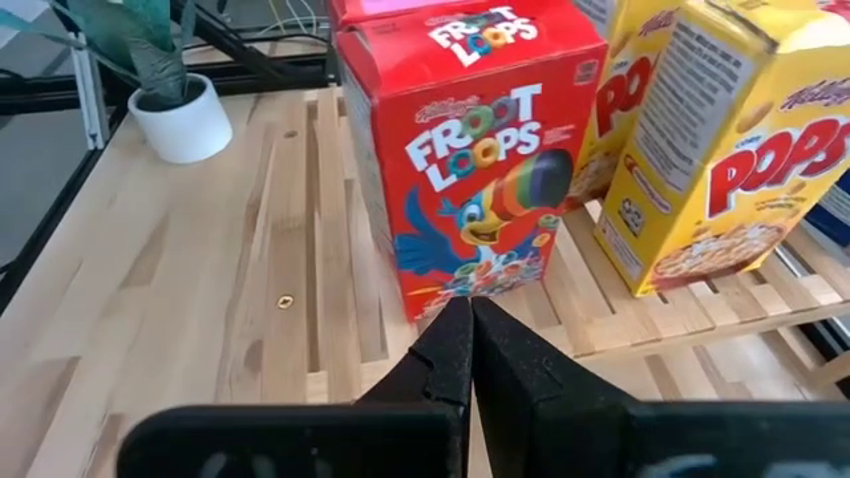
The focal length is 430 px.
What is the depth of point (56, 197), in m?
0.513
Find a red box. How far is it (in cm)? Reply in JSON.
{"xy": [470, 88], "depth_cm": 12.0}
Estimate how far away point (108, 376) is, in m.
0.364
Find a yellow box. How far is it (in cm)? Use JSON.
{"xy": [733, 161], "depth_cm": 14.8}
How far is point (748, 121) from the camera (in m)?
0.134
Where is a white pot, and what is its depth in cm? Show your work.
Location: (187, 130)
Opposite edges: (147, 135), (219, 102)
Apparent size = sqrt((219 - 147)**2 + (135 - 102)**2) = 79 px
True size ~ 9.4 cm
Depth = focal length * true size / apparent size = 430 * 9.4 / 79 = 51.2 cm
